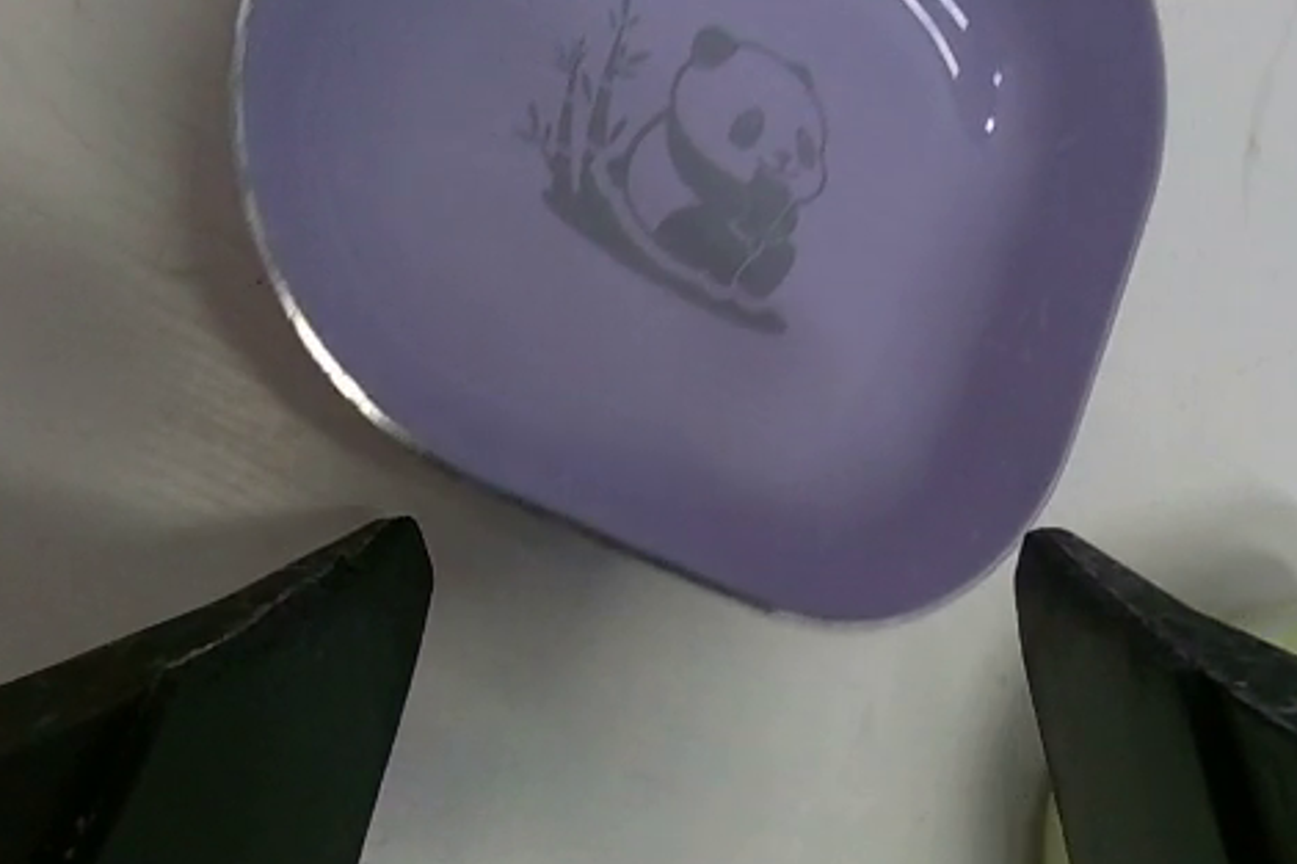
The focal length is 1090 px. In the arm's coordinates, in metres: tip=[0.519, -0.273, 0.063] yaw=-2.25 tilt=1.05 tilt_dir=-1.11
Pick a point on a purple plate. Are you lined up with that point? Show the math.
Purple plate: at (699, 111)
Spot straight below the gripper: (589, 531)
Error right in the picture ≈ 0.019 m
Error up in the picture ≈ 0.072 m
Picture right, in the arm's axes = (cos(yaw), sin(yaw)) = (cos(-2.25), sin(-2.25)) = (-0.628, -0.778)
Picture up, in the arm's axes = (-sin(yaw), cos(yaw)) = (0.778, -0.628)
Move = error right · picture right + error up · picture up = 0.019 · (-0.628, -0.778) + 0.072 · (0.778, -0.628) = (0.044, -0.060) m
Goal = tip + move = (0.519, -0.273) + (0.044, -0.060) = (0.563, -0.333) m
Distance to move = √(0.044² + (-0.060)²) = 0.074 m
Lined up (within 0.02 m)? 0.074 ≥ 0.02, so no
